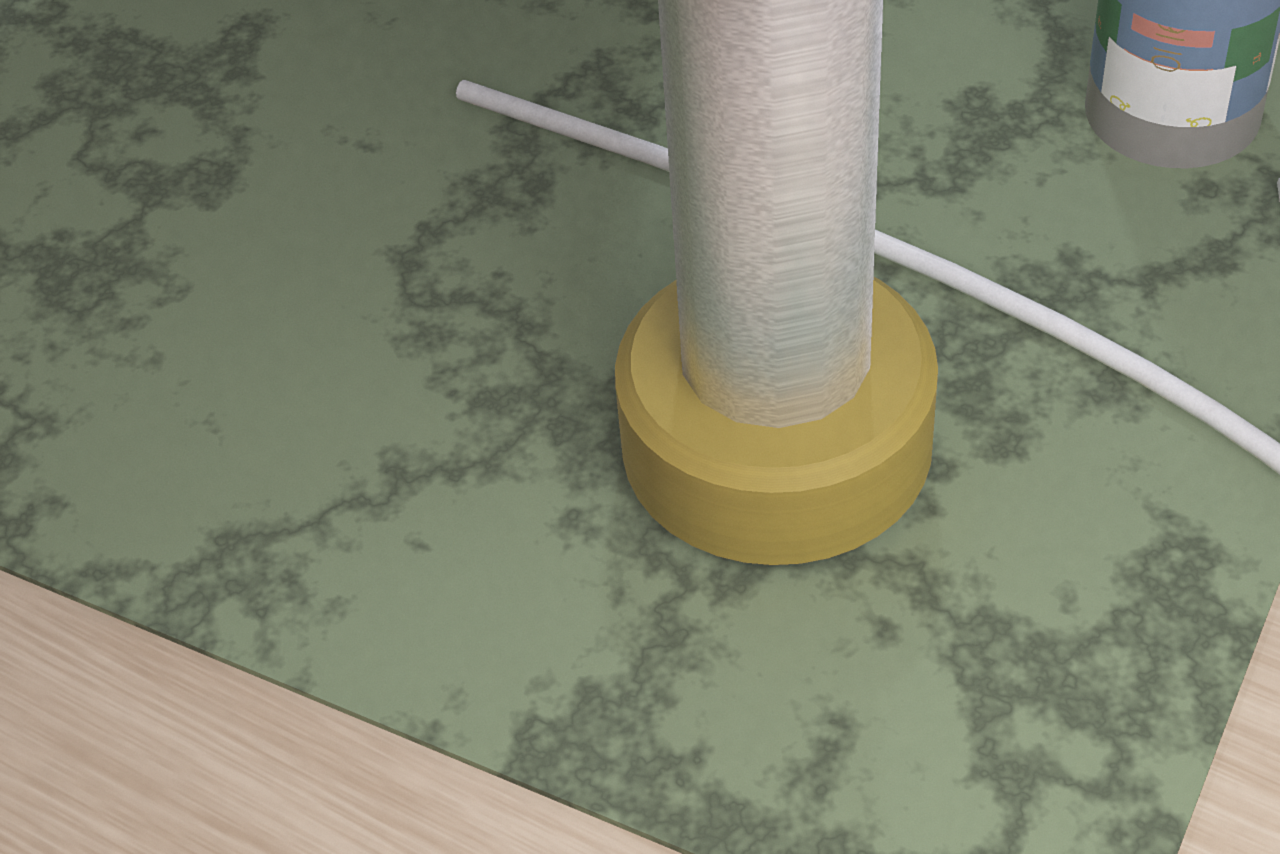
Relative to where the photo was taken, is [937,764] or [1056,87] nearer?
[937,764]

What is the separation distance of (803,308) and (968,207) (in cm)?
13.7

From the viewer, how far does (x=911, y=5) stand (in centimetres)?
63.2

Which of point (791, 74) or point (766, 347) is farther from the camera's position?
point (766, 347)

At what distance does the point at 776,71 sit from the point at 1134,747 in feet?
0.561

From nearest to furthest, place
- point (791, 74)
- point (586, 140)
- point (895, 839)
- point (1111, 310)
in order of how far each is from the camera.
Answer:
point (791, 74) → point (895, 839) → point (1111, 310) → point (586, 140)

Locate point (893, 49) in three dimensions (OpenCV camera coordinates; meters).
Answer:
(0.074, -0.110, 0.619)

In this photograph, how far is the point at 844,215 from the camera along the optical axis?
439 millimetres

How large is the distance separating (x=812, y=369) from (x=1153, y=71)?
0.154m

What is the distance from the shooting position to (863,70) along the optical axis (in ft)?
1.356

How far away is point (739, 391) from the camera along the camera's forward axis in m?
0.475

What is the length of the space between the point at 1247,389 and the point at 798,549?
0.126 m

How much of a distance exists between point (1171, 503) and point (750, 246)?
0.442 ft

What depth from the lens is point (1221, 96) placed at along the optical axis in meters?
0.561

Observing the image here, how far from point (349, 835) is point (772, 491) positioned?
4.73 inches

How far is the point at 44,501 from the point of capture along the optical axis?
52.6 cm

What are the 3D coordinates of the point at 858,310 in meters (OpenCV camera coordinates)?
(0.048, -0.026, 0.466)

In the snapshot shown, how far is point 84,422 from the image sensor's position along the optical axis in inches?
21.35

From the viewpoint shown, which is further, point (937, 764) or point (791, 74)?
point (937, 764)

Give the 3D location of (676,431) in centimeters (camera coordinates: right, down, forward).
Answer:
(0.8, 0.1, 48.3)

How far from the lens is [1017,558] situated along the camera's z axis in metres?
0.497

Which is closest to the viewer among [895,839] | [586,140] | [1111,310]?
[895,839]

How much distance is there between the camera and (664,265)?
0.567 m
